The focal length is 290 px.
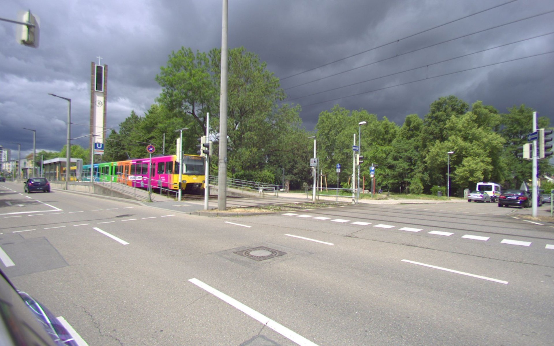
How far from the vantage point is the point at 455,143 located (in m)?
46.3

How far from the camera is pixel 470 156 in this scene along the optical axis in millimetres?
44465

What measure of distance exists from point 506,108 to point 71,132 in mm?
75506

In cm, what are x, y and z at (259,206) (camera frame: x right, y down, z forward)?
(-66, 170, 1476)

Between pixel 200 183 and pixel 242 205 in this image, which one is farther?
pixel 200 183

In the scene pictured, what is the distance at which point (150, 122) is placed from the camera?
144 ft

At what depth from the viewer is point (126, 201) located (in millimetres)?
16516

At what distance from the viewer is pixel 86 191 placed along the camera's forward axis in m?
24.9

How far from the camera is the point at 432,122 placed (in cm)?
5511

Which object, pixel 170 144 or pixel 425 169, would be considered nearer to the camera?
pixel 170 144

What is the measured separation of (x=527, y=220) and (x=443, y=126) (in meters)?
47.6

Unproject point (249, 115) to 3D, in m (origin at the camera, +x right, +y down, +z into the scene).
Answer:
(-2.93, -6.85, 35.91)

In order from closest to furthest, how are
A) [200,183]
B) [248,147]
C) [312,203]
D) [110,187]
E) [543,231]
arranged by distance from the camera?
[543,231] < [312,203] < [110,187] < [200,183] < [248,147]

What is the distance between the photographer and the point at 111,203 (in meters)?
16.5

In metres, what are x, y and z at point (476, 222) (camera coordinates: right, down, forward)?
(6.77, 1.63, 9.57)

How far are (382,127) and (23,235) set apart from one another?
7490 cm

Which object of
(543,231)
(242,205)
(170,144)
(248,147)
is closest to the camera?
(543,231)

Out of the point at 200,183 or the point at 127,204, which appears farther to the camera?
the point at 200,183

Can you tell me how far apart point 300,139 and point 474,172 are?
26090 millimetres

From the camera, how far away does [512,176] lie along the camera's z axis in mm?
53040

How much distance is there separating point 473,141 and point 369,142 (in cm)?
2294

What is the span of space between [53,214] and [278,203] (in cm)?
1073

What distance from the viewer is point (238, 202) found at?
17.0m
